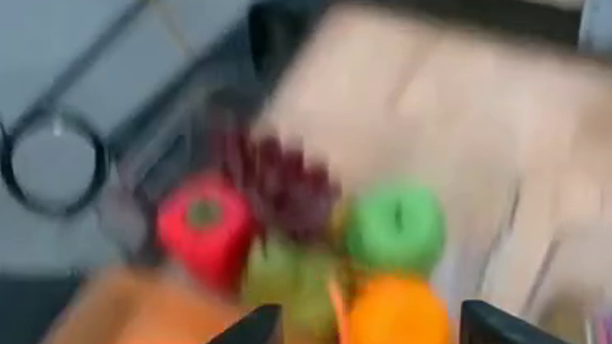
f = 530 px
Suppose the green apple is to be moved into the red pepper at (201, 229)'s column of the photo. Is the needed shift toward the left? Yes.
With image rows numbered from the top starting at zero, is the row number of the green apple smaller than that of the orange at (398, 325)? Yes.
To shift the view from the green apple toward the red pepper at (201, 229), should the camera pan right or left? Left.
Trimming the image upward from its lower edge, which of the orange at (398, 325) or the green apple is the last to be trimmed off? The green apple.
